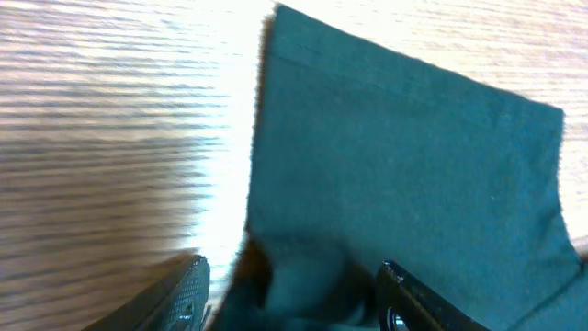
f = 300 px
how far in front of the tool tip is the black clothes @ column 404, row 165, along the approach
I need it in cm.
Close to 4.8 cm.
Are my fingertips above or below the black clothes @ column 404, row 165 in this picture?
In the picture, the fingertips are below the black clothes @ column 404, row 165.
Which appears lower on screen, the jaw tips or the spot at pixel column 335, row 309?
In the frame, the spot at pixel column 335, row 309 appears lower than the jaw tips.
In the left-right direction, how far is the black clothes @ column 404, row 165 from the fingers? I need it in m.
0.049 m right, roughly.
